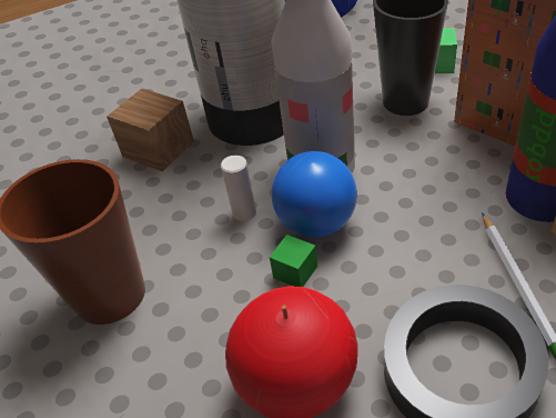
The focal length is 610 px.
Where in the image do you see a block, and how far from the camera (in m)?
[151, 129], 0.536 m

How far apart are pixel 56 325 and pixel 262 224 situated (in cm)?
16.8

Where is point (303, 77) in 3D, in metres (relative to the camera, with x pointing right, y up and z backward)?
(0.019, 0.096, -0.451)

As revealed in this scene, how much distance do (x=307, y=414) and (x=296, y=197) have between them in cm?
15.9

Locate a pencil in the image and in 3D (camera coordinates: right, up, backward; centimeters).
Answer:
[527, 295], at (17.8, -6.1, -41.4)

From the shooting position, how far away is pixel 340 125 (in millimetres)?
487

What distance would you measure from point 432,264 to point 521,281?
0.221ft

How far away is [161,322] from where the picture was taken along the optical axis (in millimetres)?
448

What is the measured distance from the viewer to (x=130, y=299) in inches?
17.65

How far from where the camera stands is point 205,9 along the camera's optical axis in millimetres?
488

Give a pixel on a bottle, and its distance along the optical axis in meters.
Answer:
(313, 67), 0.444 meters

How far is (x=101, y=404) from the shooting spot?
0.409 metres

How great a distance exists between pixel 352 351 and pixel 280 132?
0.910ft

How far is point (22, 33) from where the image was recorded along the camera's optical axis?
770mm

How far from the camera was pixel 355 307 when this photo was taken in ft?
1.430

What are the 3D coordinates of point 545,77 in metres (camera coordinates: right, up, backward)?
(0.180, 0.089, -0.394)

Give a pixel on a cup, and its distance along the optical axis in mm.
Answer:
(86,254), 392 mm

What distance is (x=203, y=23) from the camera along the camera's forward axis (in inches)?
19.63
